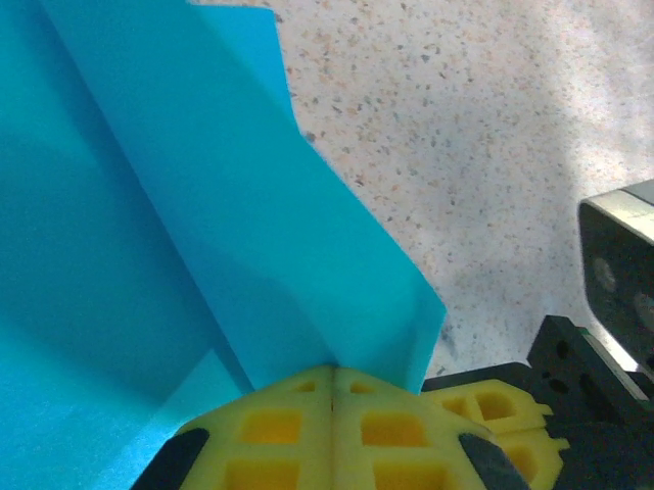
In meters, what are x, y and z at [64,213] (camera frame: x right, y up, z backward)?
(-0.057, 0.007, -0.086)

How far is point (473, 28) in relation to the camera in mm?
183

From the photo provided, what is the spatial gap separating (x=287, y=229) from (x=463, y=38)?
0.459 feet

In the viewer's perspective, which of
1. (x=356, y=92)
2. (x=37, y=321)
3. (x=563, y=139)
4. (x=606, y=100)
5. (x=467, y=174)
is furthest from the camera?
(x=606, y=100)

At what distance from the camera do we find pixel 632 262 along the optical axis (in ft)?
0.310

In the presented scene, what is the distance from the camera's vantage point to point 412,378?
108 mm

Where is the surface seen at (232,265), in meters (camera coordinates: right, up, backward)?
(-0.023, -0.005, -0.097)

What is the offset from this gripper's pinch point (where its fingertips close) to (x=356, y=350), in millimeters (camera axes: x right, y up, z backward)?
(6, 7, -8)

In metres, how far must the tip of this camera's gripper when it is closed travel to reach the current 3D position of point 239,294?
0.032

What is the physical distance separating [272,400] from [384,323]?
41 millimetres

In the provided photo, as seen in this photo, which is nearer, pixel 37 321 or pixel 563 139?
pixel 37 321

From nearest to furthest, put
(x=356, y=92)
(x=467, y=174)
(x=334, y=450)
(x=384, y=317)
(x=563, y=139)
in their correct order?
(x=334, y=450) → (x=384, y=317) → (x=356, y=92) → (x=467, y=174) → (x=563, y=139)

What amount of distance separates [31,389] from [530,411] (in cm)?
12.8

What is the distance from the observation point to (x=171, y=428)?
99 mm

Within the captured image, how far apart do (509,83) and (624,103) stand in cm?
17.7

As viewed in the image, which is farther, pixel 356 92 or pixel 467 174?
pixel 467 174

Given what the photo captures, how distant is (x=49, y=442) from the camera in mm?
84

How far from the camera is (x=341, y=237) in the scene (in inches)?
4.05

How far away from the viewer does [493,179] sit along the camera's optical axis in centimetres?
19.3

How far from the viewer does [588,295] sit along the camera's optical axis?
122mm

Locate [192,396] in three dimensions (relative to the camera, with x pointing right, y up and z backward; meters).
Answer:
(-0.035, -0.039, -0.102)

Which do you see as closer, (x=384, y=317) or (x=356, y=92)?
(x=384, y=317)

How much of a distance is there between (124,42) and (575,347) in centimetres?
16.1

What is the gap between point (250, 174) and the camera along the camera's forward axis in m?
0.095

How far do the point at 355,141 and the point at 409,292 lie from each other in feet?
0.192

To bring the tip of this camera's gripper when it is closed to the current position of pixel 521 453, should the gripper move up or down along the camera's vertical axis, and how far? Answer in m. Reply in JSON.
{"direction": "down", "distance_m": 0.022}

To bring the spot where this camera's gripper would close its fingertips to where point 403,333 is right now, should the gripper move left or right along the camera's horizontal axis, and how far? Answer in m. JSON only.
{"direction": "right", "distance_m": 0.019}
